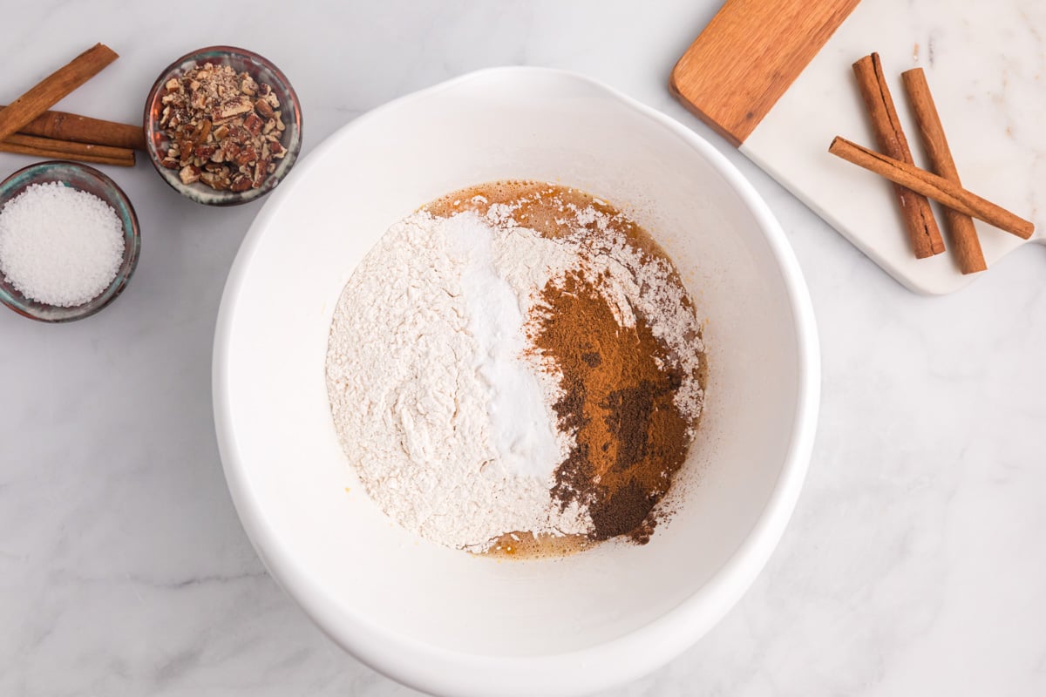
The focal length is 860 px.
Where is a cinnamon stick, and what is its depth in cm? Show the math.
Position in the image: (898, 152)
Opposite edges: (864, 57), (931, 254)
Apparent span = sqrt((931 - 864)^2 + (254 - 57)^2) = 208 px
Physical span: about 8.5 cm
Depth = focal length * physical span / apparent span = 860 * 8.5 / 208 = 35.1 cm
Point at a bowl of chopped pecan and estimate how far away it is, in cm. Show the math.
Position in the image: (221, 125)
Opposite edges: (197, 50), (247, 200)
Apparent span = sqrt((247 - 197)^2 + (200 - 50)^2) = 158 px
Physical span: about 5.9 cm
Depth = focal length * physical span / apparent span = 860 * 5.9 / 158 = 32.1 cm
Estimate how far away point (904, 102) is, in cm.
36.0
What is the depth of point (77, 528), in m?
0.34
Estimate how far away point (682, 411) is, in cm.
33.0
